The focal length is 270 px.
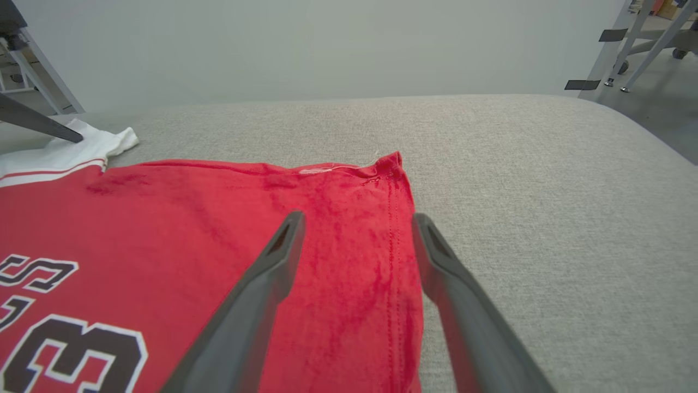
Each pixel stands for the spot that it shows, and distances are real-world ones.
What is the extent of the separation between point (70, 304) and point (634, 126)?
1.743 ft

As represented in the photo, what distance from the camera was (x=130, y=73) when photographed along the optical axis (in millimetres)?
582

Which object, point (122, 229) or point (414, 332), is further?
point (122, 229)

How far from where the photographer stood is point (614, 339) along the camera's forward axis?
0.13 m

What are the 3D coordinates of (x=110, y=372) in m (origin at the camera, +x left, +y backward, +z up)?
(0.118, -0.126, -0.088)

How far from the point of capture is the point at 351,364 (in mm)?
124

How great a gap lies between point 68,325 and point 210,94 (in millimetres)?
576

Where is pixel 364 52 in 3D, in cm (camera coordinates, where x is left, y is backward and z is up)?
(-3.2, -51.3, 27.7)

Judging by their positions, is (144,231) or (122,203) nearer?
(144,231)

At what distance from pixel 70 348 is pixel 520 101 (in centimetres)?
45.9

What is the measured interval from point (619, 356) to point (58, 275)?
32.5 cm

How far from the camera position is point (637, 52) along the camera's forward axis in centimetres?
126.6

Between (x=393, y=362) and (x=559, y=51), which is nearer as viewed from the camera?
(x=393, y=362)

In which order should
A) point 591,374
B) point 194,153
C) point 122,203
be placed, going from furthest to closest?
point 194,153
point 122,203
point 591,374

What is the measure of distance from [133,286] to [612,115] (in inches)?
19.39

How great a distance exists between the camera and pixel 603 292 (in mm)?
143

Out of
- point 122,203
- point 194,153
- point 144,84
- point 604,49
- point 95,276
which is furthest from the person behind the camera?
point 144,84

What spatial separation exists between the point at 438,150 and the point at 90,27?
73.7cm

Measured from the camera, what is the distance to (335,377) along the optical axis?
0.398 ft

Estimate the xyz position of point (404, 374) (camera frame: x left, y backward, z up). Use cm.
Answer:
(-2.6, -12.0, -8.1)

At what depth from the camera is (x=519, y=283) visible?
14.9 centimetres

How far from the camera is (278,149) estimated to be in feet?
0.83

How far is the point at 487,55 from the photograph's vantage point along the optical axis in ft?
1.64
